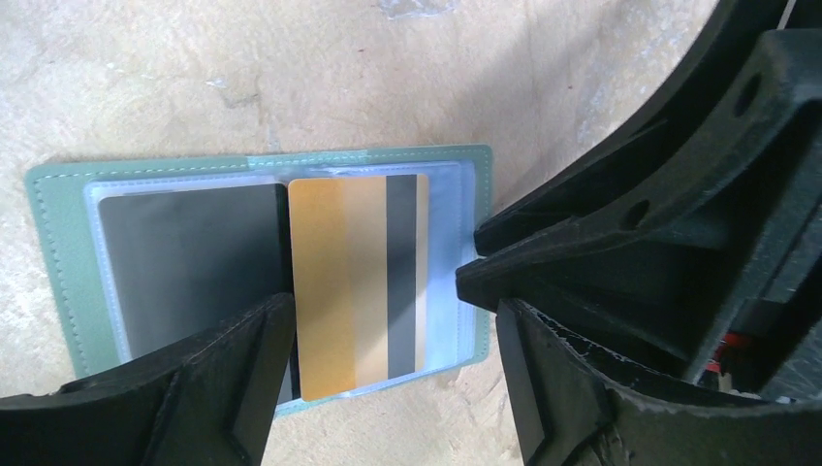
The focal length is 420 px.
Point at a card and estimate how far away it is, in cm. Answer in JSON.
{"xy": [358, 218], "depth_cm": 16.4}
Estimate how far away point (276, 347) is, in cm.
12.6
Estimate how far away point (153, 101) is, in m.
0.13
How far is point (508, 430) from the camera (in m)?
0.24
